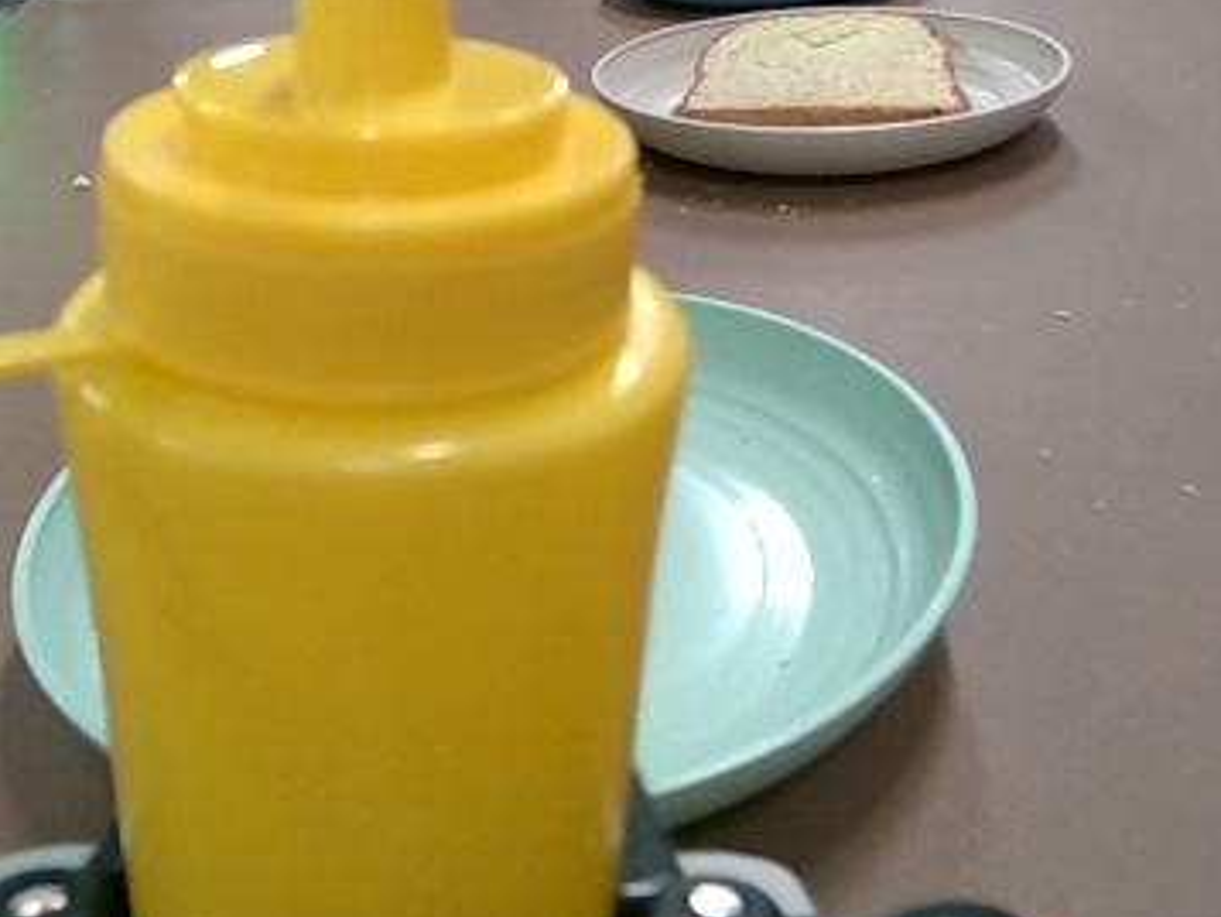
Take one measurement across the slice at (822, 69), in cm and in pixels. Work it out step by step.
Physical size ≈ 10.8 cm
Endpoints: (697, 77), (953, 61)
Size in the image = √((953 − 697)² + (77 − 61)²) = 256 px
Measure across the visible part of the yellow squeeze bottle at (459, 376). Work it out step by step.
Physical size ≈ 4.4 cm
Endpoints: (59, 376), (685, 376)
Size in the image = 685 − 59 = 626 px
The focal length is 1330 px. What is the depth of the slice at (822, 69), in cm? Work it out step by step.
Depth = focal length × physical size / size in the image = 1330 × 10.8 / 256 = 56.1 cm
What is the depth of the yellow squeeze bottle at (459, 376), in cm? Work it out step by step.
Depth = focal length × physical size / size in the image = 1330 × 4.4 / 626 = 9.3 cm
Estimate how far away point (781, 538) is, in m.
0.29
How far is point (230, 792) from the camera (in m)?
0.10
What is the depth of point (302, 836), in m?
0.10
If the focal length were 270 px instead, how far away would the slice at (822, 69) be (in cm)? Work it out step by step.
Depth = focal length × physical size / size in the image = 270 × 10.8 / 256 = 11.4 cm
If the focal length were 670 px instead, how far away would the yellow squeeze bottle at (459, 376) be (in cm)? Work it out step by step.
Depth = focal length × physical size / size in the image = 670 × 4.4 / 626 = 4.7 cm
